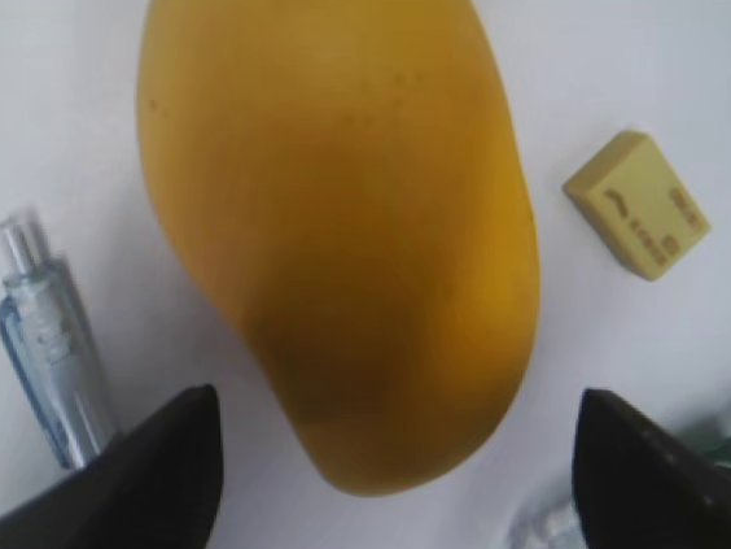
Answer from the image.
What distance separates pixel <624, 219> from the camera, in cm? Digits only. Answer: 15.3
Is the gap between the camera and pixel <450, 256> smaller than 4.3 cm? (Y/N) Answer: N
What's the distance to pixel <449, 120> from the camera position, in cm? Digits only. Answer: 9.6
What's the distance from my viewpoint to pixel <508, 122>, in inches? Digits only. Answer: 4.3
